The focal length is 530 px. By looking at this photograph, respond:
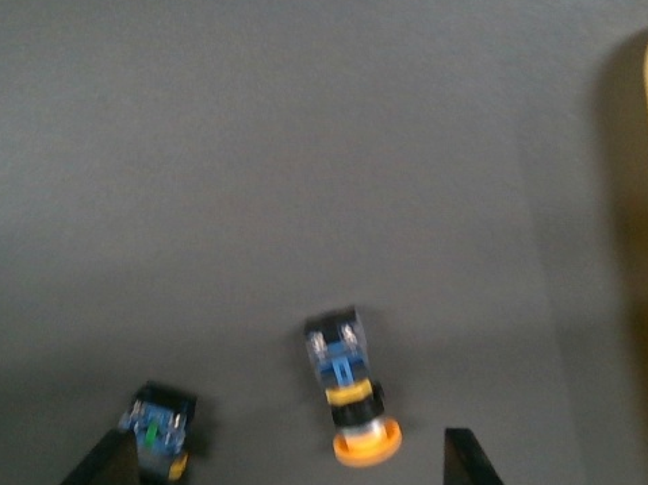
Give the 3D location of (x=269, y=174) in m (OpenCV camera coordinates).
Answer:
(-0.031, -0.038, 0.297)

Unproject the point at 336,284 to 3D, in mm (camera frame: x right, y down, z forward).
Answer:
(7, 25, 305)

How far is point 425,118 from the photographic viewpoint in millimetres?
293

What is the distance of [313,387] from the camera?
31.3cm

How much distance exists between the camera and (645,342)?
0.306 metres

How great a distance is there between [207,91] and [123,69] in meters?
0.048

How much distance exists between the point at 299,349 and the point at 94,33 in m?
0.212

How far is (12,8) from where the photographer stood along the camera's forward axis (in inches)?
11.28

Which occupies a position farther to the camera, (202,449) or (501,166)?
(202,449)

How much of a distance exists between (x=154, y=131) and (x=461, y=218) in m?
0.180

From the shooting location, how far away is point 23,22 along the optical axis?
28.7 cm

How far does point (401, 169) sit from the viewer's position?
11.68 inches

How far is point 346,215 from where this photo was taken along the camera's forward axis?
0.984 ft

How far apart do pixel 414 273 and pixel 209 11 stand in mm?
185

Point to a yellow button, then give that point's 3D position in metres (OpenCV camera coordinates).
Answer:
(353,403), at (0.016, 0.087, 0.280)

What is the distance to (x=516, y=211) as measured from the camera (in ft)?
0.979

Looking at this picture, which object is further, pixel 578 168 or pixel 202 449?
pixel 202 449
